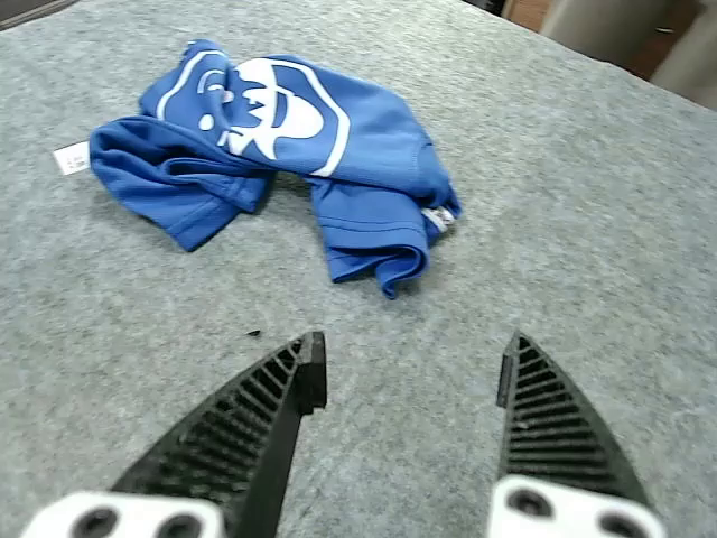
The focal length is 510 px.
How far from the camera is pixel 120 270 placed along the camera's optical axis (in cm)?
30.9

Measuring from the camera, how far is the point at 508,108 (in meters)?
0.415

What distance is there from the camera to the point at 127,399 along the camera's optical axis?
0.844ft

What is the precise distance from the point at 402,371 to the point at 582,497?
0.638ft

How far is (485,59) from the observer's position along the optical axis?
1.510 ft

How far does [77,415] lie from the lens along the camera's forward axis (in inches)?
10.03

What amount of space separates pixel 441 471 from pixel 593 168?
256mm

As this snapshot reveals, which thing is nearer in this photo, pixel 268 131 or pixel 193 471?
pixel 193 471

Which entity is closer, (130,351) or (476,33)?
(130,351)

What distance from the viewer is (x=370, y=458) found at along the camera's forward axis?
0.240 metres

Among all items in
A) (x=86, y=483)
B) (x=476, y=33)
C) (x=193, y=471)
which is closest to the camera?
(x=193, y=471)

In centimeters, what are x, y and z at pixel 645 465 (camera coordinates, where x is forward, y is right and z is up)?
(24.8, 14.7, -9.9)

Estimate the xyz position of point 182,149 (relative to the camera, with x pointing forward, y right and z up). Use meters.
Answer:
(0.335, -0.106, 0.074)

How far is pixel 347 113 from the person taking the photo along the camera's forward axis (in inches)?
13.67

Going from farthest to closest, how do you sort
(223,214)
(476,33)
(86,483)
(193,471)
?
(476,33)
(223,214)
(86,483)
(193,471)

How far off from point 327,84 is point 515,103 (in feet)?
0.542

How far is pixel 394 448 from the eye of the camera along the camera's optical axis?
0.798ft

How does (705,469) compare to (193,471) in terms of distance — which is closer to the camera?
(193,471)

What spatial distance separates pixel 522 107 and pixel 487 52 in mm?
83

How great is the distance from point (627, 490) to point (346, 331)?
20.5cm

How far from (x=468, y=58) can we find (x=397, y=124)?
164 mm

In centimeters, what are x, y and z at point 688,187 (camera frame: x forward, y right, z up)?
(36.7, 24.8, 5.3)

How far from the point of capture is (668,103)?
428 millimetres
